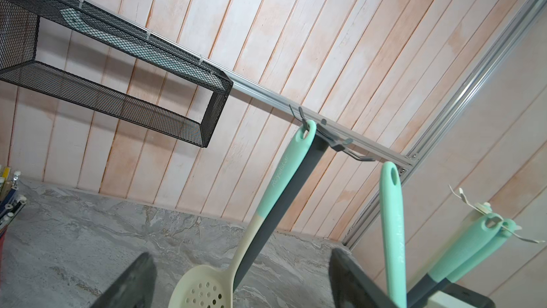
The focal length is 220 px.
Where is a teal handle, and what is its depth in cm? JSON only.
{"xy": [299, 144], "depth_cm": 20.5}
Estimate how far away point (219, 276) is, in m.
0.29
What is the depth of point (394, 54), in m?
0.62
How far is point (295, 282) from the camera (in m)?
0.58
